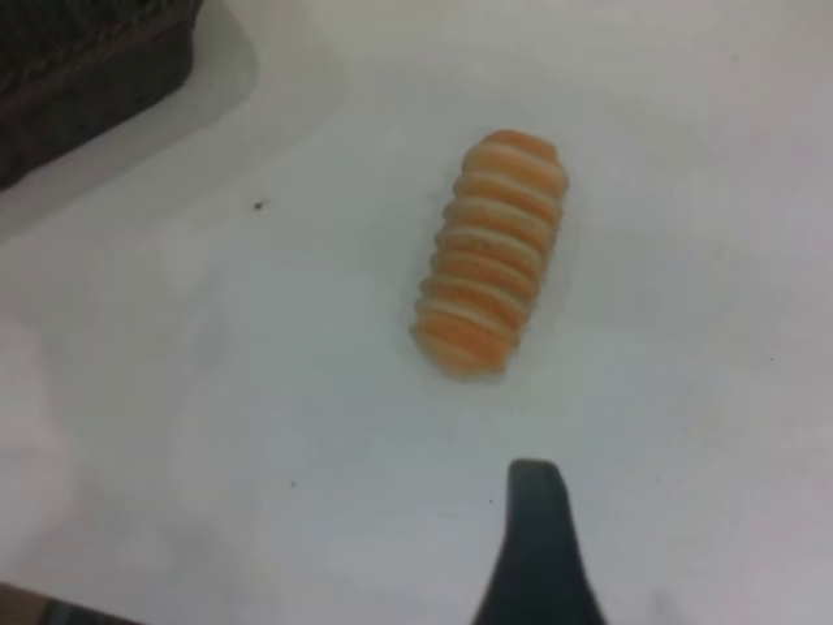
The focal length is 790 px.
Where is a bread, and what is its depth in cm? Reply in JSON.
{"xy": [493, 251], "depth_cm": 41.8}
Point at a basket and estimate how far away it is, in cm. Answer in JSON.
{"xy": [91, 67], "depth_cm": 45.1}
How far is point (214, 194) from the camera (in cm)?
49.3
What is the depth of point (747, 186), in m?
0.47
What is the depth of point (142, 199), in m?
0.50
